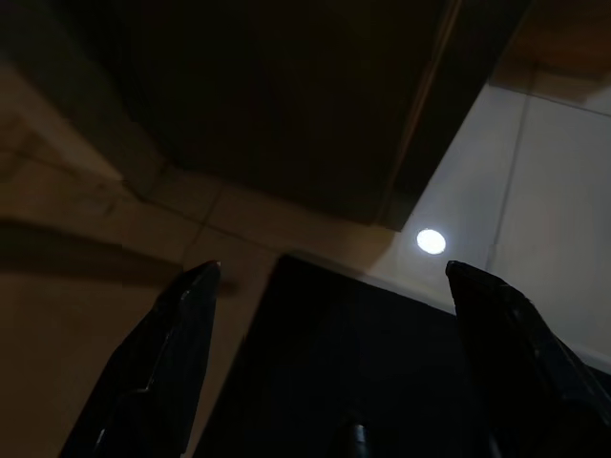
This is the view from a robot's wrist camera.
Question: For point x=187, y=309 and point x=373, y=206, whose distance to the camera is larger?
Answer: point x=373, y=206

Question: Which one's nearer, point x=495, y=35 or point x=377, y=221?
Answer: It's point x=495, y=35.

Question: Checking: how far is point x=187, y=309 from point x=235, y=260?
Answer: Looks like 76.2 centimetres.

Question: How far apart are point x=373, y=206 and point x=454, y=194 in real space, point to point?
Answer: Somewhere around 25.0 centimetres.

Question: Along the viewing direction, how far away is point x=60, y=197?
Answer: Estimated at 90.1 centimetres.

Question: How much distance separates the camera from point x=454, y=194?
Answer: The depth is 87.2 centimetres.

